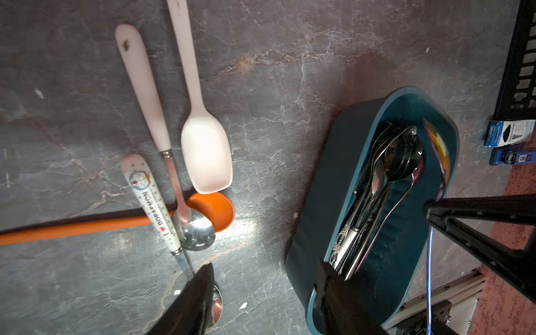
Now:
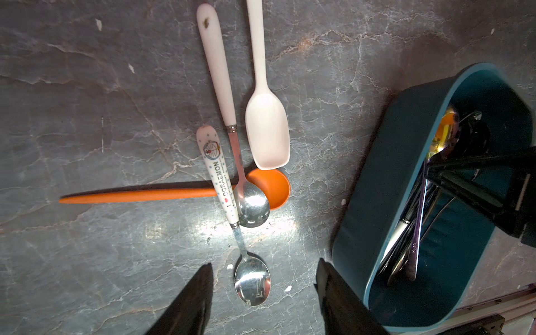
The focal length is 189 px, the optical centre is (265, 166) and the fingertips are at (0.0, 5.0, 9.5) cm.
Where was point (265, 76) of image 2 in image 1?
[201, 98]
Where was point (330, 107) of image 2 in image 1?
[275, 125]
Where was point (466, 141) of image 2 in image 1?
[403, 153]
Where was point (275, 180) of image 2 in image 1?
[218, 203]
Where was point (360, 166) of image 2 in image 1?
[310, 180]
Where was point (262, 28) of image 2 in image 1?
[193, 49]
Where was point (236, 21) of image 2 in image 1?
[165, 41]
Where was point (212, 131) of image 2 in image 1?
[139, 160]
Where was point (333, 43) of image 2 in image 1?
[275, 62]
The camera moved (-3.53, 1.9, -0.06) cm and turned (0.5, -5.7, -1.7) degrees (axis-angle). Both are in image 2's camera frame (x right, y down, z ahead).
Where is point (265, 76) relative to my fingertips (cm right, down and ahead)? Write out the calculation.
In image 1: (201, 98)
Lens distortion: small
Corrected for the turn = (201, 98) rotated by (-0.5, 5.7, 1.7) degrees = (223, 100)
Shift in x = 223 - 265 = -42 px
Pixels from centre = 223 - 265 = -42 px
Depth = (focal length · move right - pixels from centre · move ahead) / shift = (189 · (-3.53) - (-42) · (-0.06)) / (-42) = (-667.17 - 2.52) / (-42) = -669.69 / (-42) = 15.9 cm
Right of the camera ≈ 0.0 cm
Down from the camera ≈ -7.1 cm
From the fingertips = (right, down, depth) - fingertips = (0.0, -7.1, 15.9) - (0.0, 5.0, 9.5) = (0.0, -12.1, 6.4) cm
Between the fingers? no
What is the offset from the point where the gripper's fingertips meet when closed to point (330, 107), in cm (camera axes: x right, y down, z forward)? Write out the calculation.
In image 1: (275, 125)
Lens distortion: small
Corrected for the turn = (275, 125) rotated by (-0.5, 5.7, 1.7) degrees = (295, 127)
Shift in x = 295 - 330 = -35 px
Pixels from centre = 295 - 265 = 30 px
Depth = (focal length · move right - pixels from centre · move ahead) / shift = (189 · (-3.53) - 30 · (-0.06)) / (-35) = (-667.17 - (-1.8)) / (-35) = -665.37 / (-35) = 19.0 cm
Right of the camera ≈ 6.5 cm
Down from the camera ≈ -5.6 cm
From the fingertips = (right, down, depth) - fingertips = (6.5, -5.6, 19.0) - (0.0, 5.0, 9.5) = (6.5, -10.6, 9.5) cm
Between the fingers? no
